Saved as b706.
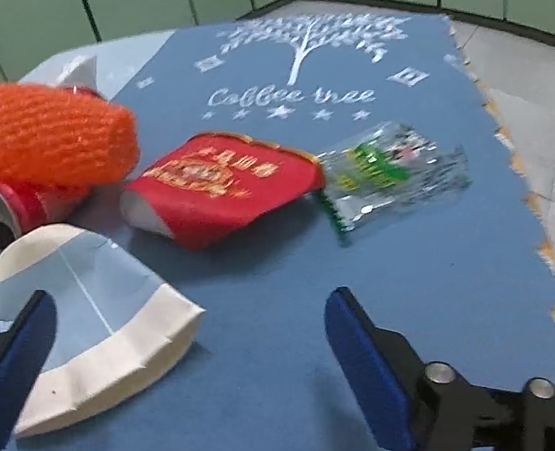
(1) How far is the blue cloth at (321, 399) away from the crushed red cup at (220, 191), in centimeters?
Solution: 9.7 centimetres.
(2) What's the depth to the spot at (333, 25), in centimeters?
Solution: 38.6 centimetres.
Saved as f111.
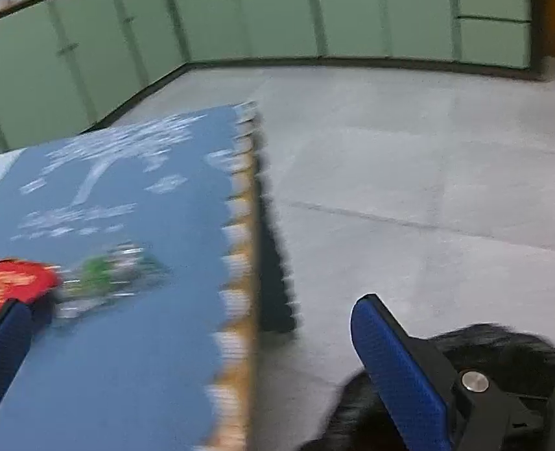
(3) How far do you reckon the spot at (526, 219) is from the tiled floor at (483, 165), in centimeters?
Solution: 27.3 centimetres.
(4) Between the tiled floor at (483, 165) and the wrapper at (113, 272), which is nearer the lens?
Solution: The wrapper.
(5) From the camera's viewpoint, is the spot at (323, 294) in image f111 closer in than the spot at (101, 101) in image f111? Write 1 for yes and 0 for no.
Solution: 1
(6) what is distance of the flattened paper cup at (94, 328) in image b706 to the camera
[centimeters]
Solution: 14.2 centimetres.
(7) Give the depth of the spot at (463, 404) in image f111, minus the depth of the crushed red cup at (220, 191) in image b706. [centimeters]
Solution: -10.4 centimetres.
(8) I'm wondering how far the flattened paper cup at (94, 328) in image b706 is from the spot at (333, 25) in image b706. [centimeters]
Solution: 37.6 centimetres.
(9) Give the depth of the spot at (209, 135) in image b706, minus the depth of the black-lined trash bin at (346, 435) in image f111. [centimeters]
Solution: -12.4 centimetres.
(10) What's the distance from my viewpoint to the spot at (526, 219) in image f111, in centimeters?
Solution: 95.3 centimetres.
